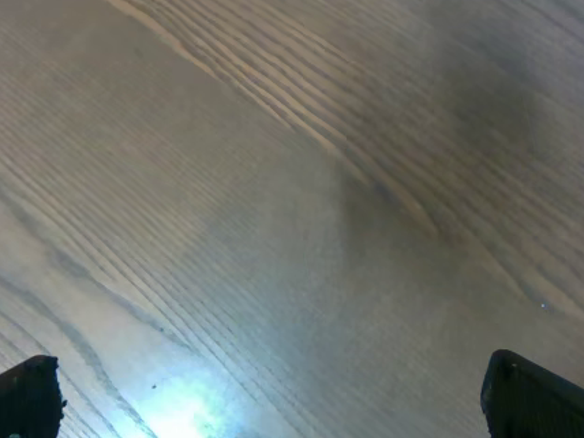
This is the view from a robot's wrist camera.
[request] What depth would a depth sensor at the camera report for the point at 146,238?
[1] 34.8 centimeters
[2] 51.8 centimeters
[3] 23.4 centimeters
[reply] [1]
[request] Kindly provide the distance between the point at 146,238 and the point at 456,8.
[1] 31.8 centimeters
[2] 93.5 centimeters
[3] 65.3 centimeters
[4] 45.5 centimeters
[reply] [1]
[request] what is distance of the point at 265,41 to the camera
[1] 37.8 centimeters
[2] 63.6 centimeters
[3] 13.3 centimeters
[4] 22.4 centimeters
[reply] [1]
